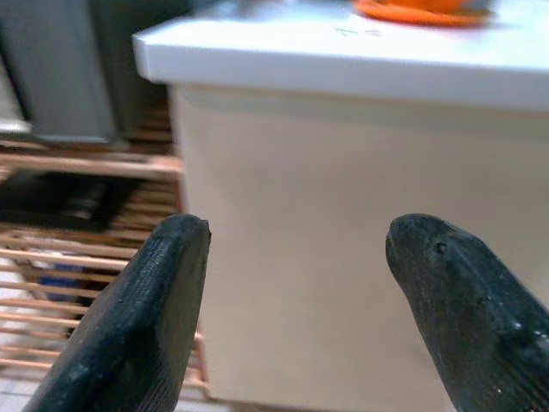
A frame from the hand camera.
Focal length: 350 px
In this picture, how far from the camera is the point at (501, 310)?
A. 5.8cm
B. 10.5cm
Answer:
A.
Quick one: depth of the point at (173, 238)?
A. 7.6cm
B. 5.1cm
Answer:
A.
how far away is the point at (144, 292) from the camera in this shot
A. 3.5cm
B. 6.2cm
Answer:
B.
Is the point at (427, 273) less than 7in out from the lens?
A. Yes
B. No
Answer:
A.
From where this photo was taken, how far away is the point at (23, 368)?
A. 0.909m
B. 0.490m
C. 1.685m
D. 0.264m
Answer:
A.
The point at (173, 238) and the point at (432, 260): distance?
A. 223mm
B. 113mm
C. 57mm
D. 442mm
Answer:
C.
